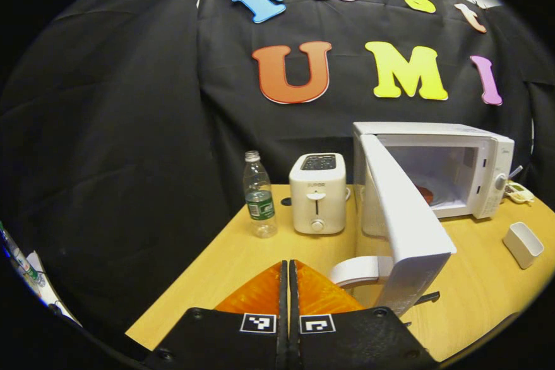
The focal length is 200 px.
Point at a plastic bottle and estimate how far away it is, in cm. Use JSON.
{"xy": [254, 176], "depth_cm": 39.2}
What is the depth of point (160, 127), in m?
0.540
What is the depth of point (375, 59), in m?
0.627
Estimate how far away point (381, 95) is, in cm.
67.2
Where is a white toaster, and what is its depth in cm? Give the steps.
Location: (319, 194)
Edge pixels: (291, 196), (346, 191)
Apparent span = √((346 - 291)² + (196 - 191)²) = 55 px
Real span ≈ 11.3 cm
Depth = focal length · real span / apparent span = 200 · 11.3 / 55 = 41.1 cm
